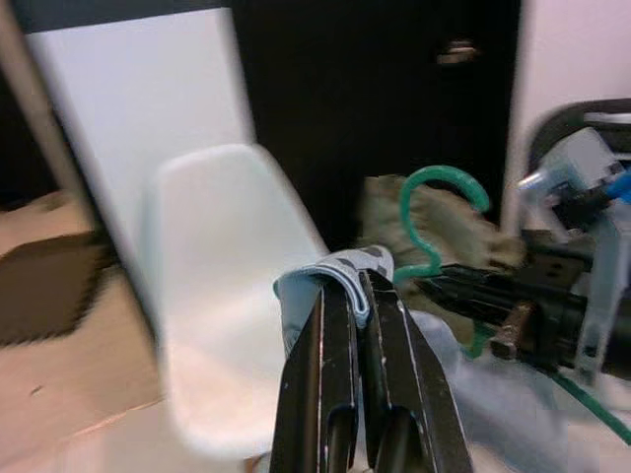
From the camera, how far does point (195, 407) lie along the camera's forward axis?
712 mm

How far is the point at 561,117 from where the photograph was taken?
3.186ft

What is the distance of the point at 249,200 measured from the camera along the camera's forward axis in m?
0.88

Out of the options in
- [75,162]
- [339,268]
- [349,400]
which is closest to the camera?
[349,400]

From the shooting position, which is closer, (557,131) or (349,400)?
(349,400)

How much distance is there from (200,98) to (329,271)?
32.85 inches

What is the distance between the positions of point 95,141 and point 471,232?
2.719ft

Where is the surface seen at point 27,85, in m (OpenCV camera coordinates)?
(-0.537, -0.276, 0.728)

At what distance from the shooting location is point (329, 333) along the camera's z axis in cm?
7.9

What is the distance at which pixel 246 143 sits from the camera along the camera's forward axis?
898mm

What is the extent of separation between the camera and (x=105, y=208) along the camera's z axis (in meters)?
0.82

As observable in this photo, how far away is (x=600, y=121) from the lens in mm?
921

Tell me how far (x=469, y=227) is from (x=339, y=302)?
36.13 inches

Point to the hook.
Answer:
(443,176)

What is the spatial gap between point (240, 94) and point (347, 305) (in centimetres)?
86.4

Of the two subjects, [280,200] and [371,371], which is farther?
[280,200]

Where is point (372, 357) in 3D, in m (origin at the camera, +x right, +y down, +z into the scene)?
(0.010, 0.024, 0.077)

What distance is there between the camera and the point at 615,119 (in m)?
0.91
